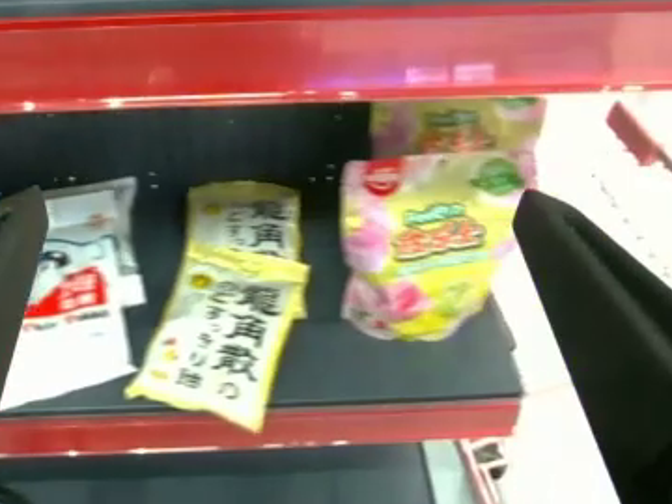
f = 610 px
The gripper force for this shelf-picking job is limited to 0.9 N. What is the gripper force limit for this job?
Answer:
The gripper force limit is 0.9 N.
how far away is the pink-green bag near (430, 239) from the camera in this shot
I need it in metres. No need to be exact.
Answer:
Approx. 0.56 metres.
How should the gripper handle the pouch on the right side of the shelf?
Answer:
It should grasp the pouch gently by its sides so that the flexible packaging is not crushed or torn.
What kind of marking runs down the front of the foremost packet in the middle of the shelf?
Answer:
Large black Japanese characters
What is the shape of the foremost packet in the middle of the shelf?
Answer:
It is a flat, elongated rectangle.
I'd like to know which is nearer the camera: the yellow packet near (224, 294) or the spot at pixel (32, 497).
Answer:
The yellow packet near (224, 294).
